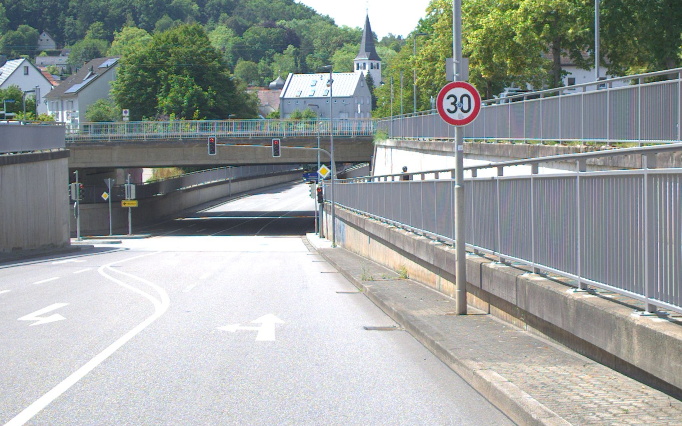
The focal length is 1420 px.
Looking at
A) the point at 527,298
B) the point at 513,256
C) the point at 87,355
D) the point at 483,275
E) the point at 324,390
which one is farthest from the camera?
the point at 483,275

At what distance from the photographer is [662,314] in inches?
426

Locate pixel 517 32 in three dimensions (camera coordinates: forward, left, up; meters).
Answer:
(45.26, -5.64, 5.72)

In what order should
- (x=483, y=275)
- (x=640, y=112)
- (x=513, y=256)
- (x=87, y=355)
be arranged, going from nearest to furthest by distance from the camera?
(x=87, y=355), (x=513, y=256), (x=483, y=275), (x=640, y=112)

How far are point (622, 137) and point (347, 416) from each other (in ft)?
58.5

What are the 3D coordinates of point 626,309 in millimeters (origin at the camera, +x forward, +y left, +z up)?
(12005, -2417, -808)

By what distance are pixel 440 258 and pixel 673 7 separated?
962 centimetres

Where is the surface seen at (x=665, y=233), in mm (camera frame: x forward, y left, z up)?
(10738, -2457, -153)

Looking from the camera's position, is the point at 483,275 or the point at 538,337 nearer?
the point at 538,337

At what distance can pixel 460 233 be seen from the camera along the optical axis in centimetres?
2373

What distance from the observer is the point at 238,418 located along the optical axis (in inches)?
410

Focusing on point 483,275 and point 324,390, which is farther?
point 483,275

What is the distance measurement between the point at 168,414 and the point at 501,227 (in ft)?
29.6

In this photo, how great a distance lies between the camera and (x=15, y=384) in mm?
12331

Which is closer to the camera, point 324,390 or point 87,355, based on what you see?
point 324,390

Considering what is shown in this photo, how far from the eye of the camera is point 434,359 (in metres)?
14.8

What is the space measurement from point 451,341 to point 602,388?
472cm

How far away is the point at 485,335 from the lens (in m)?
16.0

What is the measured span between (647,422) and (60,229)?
174 feet

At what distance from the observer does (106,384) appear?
40.9 ft

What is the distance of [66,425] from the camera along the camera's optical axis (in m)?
10.1

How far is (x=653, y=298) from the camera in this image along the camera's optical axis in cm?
1115

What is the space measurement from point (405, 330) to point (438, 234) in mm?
9035
